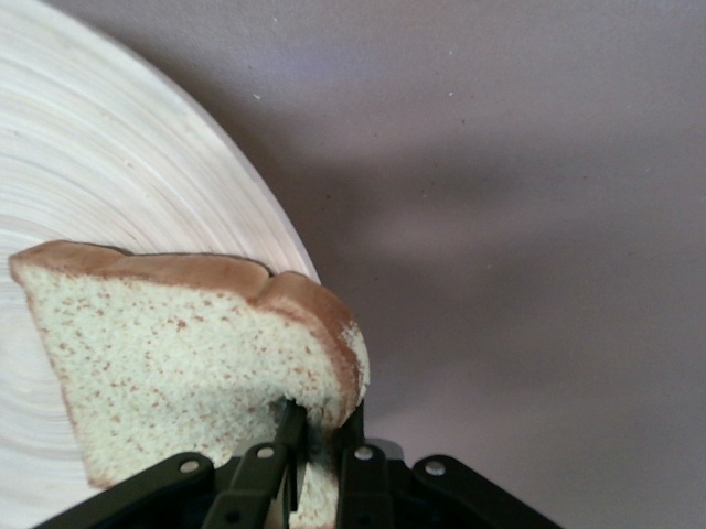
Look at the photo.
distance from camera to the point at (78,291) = 6.0 in
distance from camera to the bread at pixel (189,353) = 5.9 in
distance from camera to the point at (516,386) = 9.4 in
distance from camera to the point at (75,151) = 6.2 in
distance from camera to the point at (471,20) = 7.1 in
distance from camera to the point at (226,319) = 5.6 in
